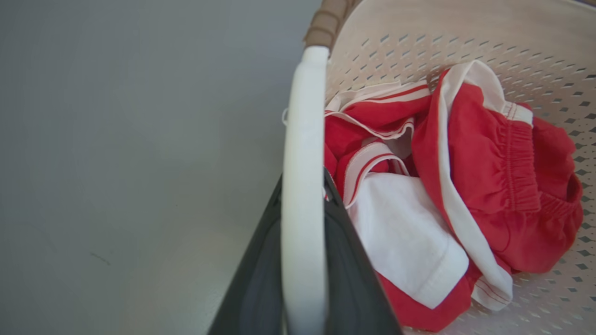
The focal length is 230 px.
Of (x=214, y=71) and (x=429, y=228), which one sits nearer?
(x=429, y=228)

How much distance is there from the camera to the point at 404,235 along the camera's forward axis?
14.7 centimetres

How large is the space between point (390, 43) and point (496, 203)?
12.1 cm

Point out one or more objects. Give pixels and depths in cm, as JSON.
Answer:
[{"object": "plain white panel", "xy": [405, 232], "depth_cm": 14.6}]

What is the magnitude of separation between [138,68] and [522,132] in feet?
1.03

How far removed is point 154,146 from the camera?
0.655 ft

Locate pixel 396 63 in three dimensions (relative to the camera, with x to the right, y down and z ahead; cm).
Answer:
(6.8, -6.5, 15.3)

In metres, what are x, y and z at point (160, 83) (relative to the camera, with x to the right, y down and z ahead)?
(-0.125, -0.070, 0.207)

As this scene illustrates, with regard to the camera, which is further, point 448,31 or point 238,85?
point 238,85

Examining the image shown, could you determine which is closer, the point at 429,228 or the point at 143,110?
the point at 429,228

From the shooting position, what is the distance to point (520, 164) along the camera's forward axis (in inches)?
5.60

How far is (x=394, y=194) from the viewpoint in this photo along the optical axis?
147mm

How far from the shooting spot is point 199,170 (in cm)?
20.1

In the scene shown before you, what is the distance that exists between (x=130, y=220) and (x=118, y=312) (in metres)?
0.08

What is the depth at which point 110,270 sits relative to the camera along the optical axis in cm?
18.6

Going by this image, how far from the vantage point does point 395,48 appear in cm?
14.1

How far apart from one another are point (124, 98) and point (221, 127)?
0.09m

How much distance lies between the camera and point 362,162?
152 mm
